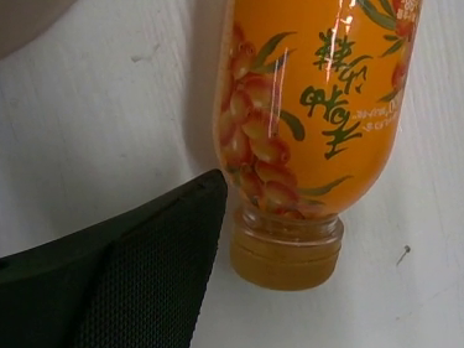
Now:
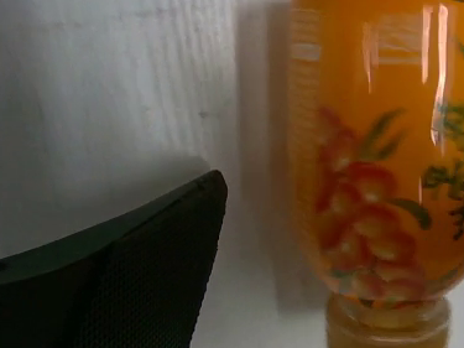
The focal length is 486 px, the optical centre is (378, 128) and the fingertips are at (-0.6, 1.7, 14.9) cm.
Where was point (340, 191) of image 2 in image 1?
[236, 96]
